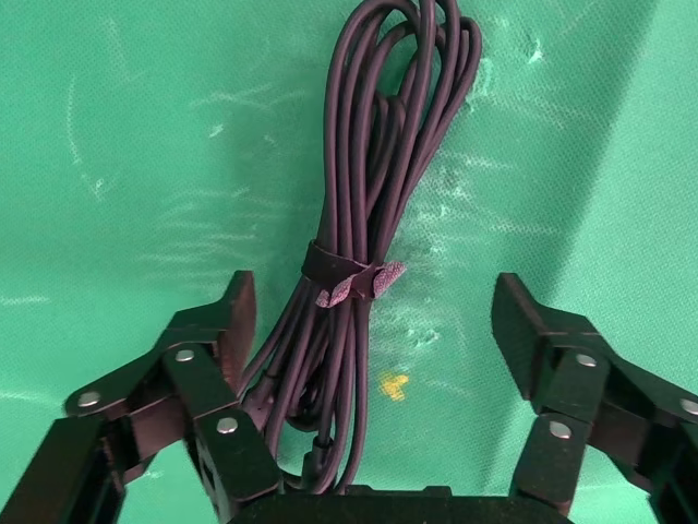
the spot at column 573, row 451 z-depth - 0.084 m
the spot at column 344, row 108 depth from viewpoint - 0.147 m
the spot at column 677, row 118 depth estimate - 0.163 m
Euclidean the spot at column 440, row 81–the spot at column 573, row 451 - 0.113 m
